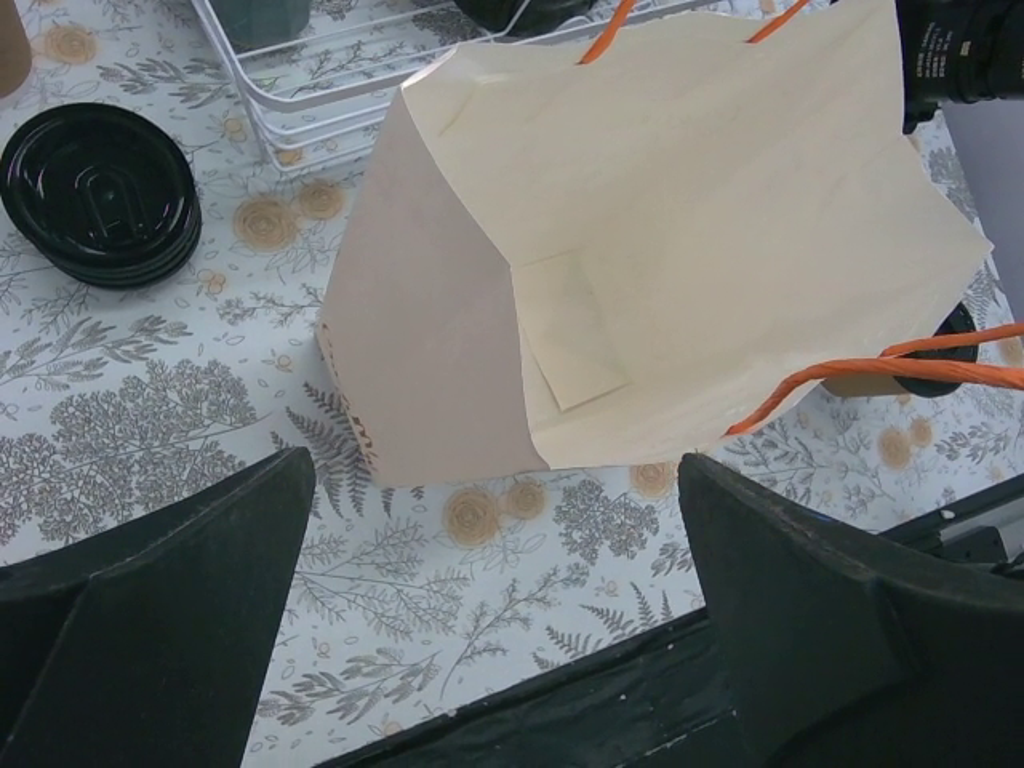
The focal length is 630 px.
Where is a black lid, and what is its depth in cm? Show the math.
Location: (98, 184)
Edge pixels: (43, 254), (164, 133)
Apparent size = √((164 − 43)² + (254 − 133)²) = 171 px
Physical size ≈ 9.0 cm
Distance from the camera = focal length × physical size ÷ apparent size = 630 × 9.0 ÷ 171 = 33.2 cm
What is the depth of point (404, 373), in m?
0.245
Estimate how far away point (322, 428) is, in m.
0.402
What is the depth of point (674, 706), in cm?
45.1
